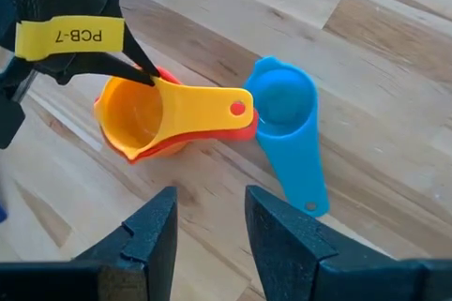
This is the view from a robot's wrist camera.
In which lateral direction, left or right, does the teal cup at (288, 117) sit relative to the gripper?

From what I can see, right.

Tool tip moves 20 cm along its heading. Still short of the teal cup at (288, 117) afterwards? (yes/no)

No

